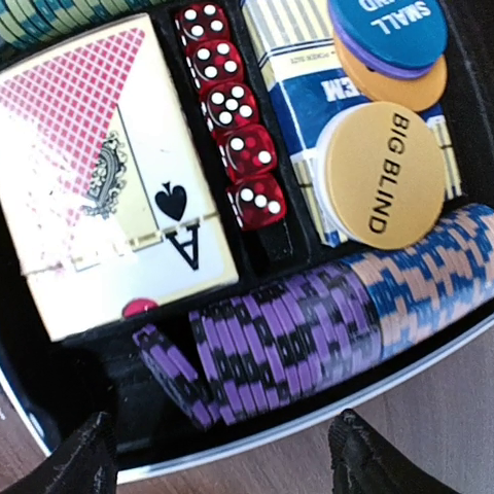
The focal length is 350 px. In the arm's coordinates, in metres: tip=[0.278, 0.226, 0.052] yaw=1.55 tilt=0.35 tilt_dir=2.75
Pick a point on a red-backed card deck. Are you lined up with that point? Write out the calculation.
Red-backed card deck: pixel (111, 213)
Spot straight below the gripper: (222, 427)
Error right in the picture ≈ -0.030 m
Error up in the picture ≈ 0.063 m
Picture right, in the arm's axes = (cos(yaw), sin(yaw)) = (cos(1.55), sin(1.55)) = (0.021, 1.000)
Picture up, in the arm's axes = (-sin(yaw), cos(yaw)) = (-1.000, 0.021)
Move = error right × picture right + error up × picture up = -0.030 × (0.021, 1.000) + 0.063 × (-1.000, 0.021) = (-0.064, -0.029) m
Target = tip + move = (0.278, 0.226) + (-0.064, -0.029) = (0.214, 0.197) m
Distance to move = √((-0.064)² + (-0.029)²) = 0.070 m
Lined up (within 0.02 m)? 0.070 ≥ 0.02, so no
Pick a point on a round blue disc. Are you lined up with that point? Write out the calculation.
Round blue disc: pixel (403, 33)
Spot straight below the gripper: (222, 427)
Error right in the picture ≈ 0.063 m
Error up in the picture ≈ 0.123 m
Picture right, in the arm's axes = (cos(yaw), sin(yaw)) = (cos(1.55), sin(1.55)) = (0.021, 1.000)
Picture up, in the arm's axes = (-sin(yaw), cos(yaw)) = (-1.000, 0.021)
Move = error right × picture right + error up × picture up = 0.063 × (0.021, 1.000) + 0.123 × (-1.000, 0.021) = (-0.122, 0.066) m
Target = tip + move = (0.278, 0.226) + (-0.122, 0.066) = (0.156, 0.292) m
Distance to move = √((-0.122)² + 0.066²) = 0.139 m
Lined up (within 0.02 m)? 0.139 ≥ 0.02, so no
